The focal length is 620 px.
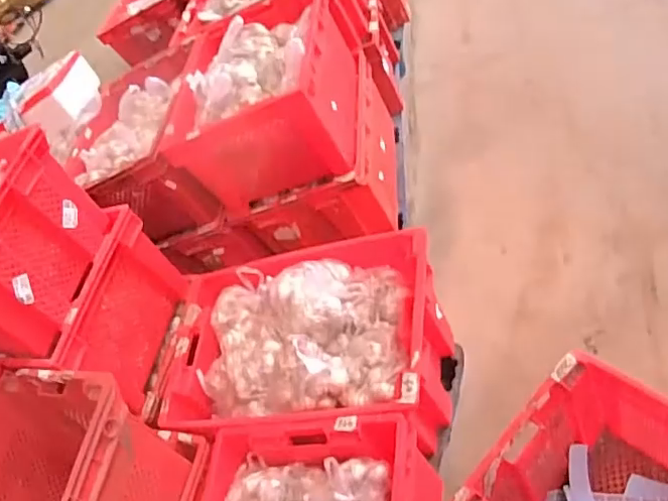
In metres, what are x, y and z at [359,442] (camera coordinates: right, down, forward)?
(0.047, 0.343, 1.075)

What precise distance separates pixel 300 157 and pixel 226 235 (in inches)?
13.90

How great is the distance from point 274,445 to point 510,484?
47.9 cm

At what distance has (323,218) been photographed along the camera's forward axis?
162.5cm

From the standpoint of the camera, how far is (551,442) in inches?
46.45

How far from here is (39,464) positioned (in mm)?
1250

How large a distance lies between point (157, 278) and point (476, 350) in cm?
85.5

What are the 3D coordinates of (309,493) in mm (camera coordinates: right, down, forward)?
(-45, 455, 1103)

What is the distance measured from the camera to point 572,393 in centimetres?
113.4

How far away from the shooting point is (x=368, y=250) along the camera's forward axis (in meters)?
1.395

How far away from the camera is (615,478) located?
1.212 metres

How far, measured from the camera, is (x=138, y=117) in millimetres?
1854

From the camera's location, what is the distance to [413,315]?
3.927 feet

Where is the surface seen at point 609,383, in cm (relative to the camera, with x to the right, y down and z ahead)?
(53.9, 24.9, 110.1)

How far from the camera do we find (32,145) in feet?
3.766
